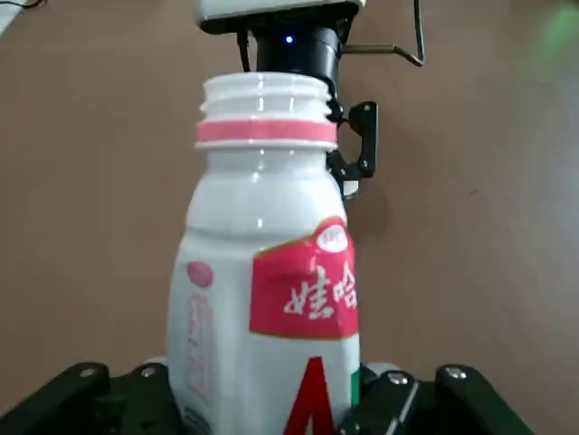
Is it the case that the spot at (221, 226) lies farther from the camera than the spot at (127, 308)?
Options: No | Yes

No

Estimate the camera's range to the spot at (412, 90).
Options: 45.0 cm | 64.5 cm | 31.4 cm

45.0 cm

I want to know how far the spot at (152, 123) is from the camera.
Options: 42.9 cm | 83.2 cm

42.9 cm

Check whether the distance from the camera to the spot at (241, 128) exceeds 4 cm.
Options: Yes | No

Yes

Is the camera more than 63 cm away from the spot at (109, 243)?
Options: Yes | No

No

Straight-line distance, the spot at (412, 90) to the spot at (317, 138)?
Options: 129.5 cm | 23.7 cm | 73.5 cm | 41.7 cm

41.7 cm

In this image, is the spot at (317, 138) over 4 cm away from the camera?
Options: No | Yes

Yes

